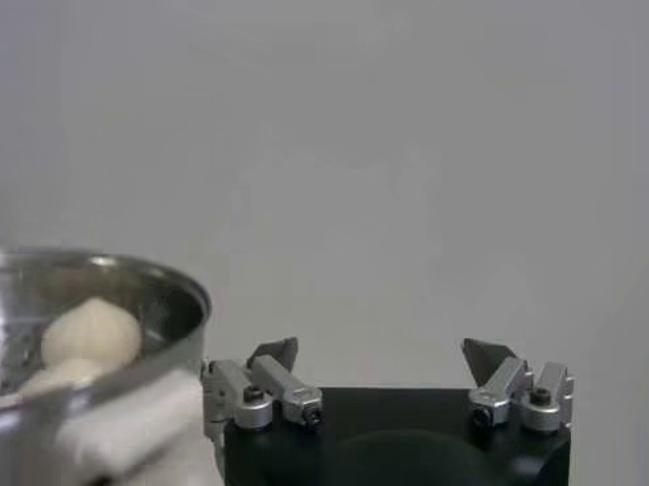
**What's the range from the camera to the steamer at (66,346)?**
37.9 centimetres

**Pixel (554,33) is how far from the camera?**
43.6 centimetres

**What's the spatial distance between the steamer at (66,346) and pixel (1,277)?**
13.3 centimetres

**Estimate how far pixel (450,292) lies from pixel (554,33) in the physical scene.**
30.4 centimetres

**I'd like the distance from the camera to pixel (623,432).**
43.1 centimetres

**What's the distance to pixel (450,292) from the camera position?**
50.6 centimetres

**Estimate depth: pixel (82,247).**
80.2 centimetres

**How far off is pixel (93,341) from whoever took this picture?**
38.3 centimetres

